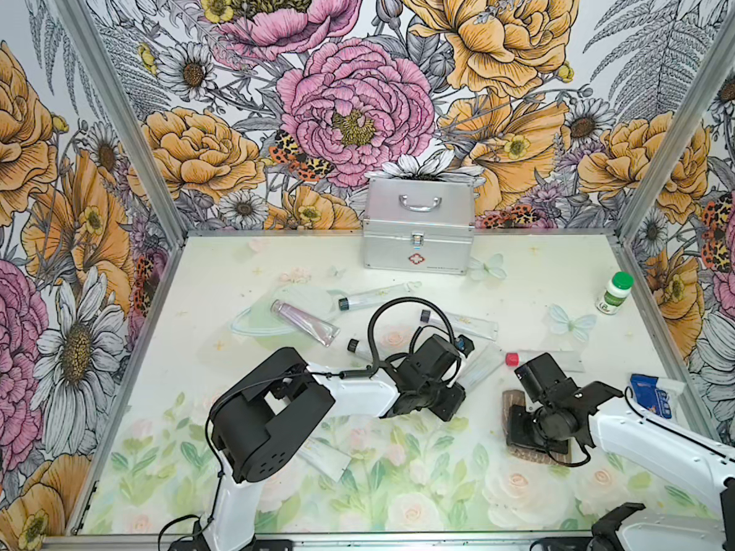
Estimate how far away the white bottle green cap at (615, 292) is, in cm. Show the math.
Edges: (602, 313), (628, 271)
Real size ≈ 10.8 cm
Apparent size = √((628 − 602)² + (313 − 271)²) = 49 px
Focal length ≈ 470 px
Depth = focal length × real size ÷ apparent size = 470 × 10.8 ÷ 49 = 103.6 cm
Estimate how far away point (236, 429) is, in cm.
51.0
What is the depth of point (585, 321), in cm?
106.3
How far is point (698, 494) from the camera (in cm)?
49.0
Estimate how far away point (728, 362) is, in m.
0.917
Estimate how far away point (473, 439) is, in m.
0.889
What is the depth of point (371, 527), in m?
0.794
